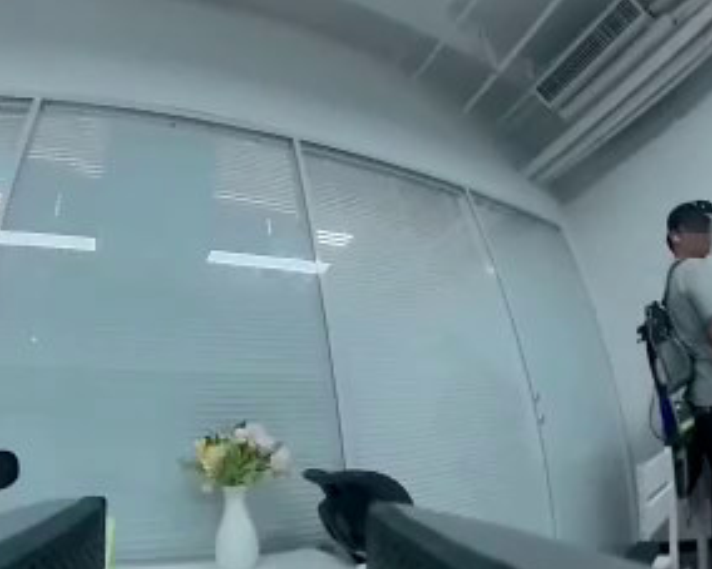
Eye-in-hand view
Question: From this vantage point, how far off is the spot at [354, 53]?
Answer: 97.2 inches

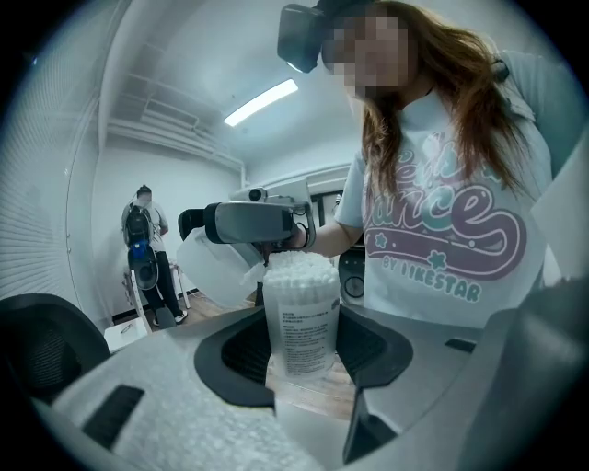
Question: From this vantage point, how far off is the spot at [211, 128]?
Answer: 79.2 inches

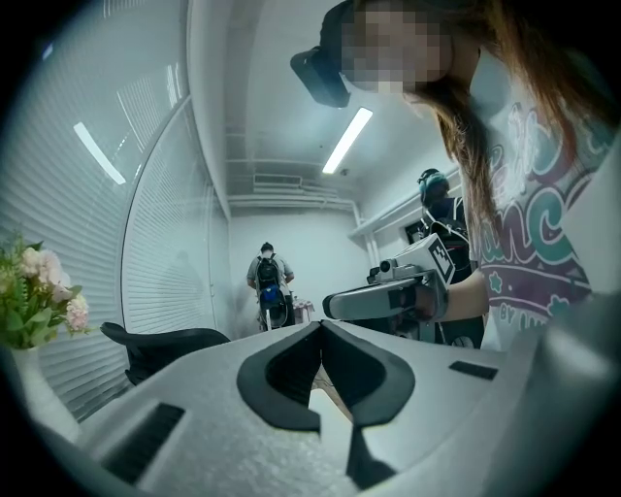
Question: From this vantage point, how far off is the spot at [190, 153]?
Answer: 33.4 inches

